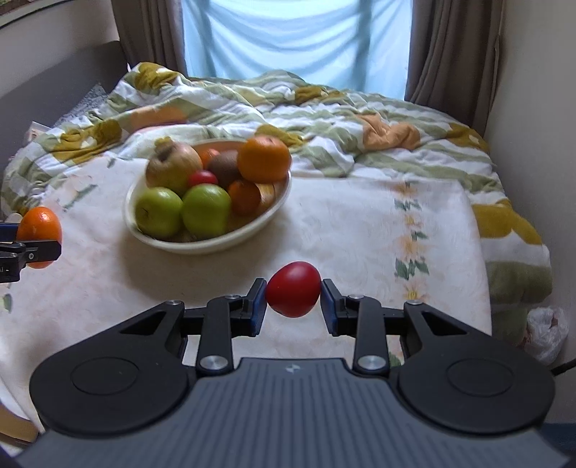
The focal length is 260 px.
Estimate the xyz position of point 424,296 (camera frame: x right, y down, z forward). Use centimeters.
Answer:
(12.1, 6.8, 21.7)

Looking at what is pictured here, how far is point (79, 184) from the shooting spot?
35.5 centimetres

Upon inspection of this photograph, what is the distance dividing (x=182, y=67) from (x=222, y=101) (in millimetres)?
730

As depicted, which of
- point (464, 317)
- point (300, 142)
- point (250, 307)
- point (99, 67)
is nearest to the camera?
point (250, 307)

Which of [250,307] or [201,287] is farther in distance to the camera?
[201,287]

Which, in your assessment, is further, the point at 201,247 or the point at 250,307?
the point at 201,247

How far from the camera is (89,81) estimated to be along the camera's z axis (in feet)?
3.395

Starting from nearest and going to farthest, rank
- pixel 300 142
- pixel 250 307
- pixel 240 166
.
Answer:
pixel 250 307 → pixel 240 166 → pixel 300 142

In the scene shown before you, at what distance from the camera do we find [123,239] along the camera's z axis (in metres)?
0.268

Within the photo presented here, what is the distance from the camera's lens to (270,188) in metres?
0.284

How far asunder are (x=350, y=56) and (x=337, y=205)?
1260 millimetres

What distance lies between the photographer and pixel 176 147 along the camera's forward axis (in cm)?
27.6

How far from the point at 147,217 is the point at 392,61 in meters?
1.417

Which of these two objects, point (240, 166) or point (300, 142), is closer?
point (240, 166)

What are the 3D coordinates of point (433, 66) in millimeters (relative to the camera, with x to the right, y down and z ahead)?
(652, -713, 955)

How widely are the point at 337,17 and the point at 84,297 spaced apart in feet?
4.852

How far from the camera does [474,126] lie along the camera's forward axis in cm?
101.6

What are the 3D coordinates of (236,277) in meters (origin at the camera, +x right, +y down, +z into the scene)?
(-0.049, 0.051, 0.238)

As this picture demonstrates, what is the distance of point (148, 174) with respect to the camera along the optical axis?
0.877 feet

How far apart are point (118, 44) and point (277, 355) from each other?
1876 mm

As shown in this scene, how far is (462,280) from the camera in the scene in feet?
0.716

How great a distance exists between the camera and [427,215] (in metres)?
0.292

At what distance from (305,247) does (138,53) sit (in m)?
1.692
